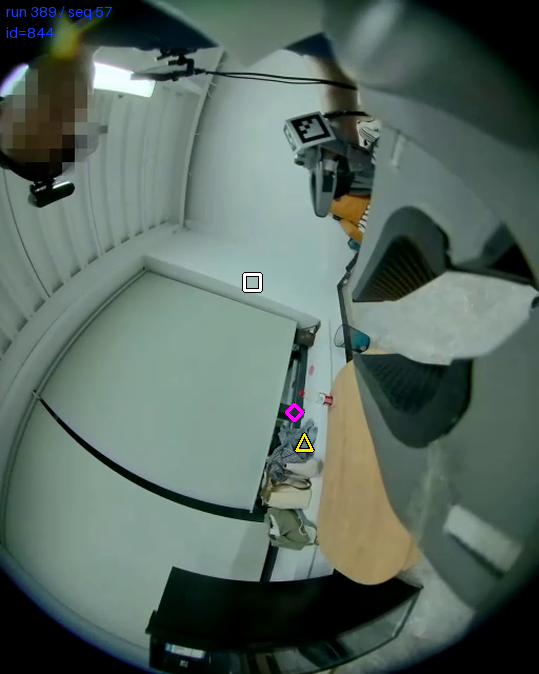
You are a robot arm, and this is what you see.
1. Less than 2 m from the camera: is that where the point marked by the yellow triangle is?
yes
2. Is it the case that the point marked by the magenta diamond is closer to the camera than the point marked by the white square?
yes
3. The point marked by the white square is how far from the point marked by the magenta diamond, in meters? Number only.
1.31
